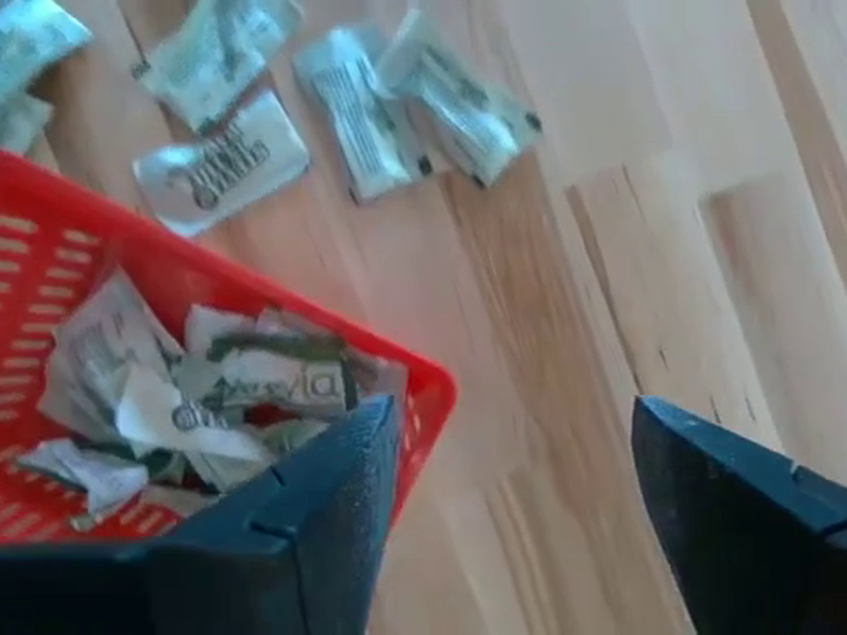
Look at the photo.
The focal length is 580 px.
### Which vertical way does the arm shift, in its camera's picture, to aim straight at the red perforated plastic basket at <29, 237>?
up

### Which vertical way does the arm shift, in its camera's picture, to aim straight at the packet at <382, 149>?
up

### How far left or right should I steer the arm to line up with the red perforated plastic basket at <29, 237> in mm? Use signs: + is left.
151

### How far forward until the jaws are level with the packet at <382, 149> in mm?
125

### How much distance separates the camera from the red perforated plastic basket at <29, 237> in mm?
181

